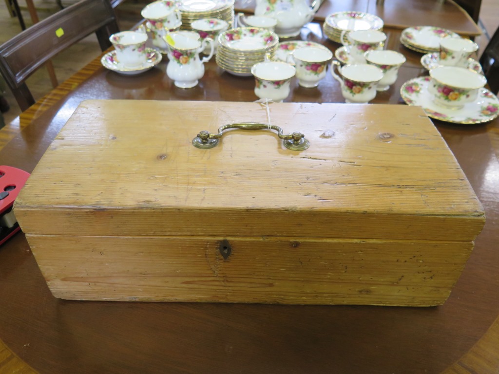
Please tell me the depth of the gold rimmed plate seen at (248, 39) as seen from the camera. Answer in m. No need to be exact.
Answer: It's 1.25m away.
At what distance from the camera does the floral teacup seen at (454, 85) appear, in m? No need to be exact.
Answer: The depth is 1.07m.
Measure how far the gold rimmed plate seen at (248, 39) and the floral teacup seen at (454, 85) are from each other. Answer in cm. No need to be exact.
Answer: It comes to 44cm.
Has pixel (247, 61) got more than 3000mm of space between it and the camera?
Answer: No.
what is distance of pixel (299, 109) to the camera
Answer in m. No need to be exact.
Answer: It's 0.91m away.
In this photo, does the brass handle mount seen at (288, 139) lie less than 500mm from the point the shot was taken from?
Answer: No.
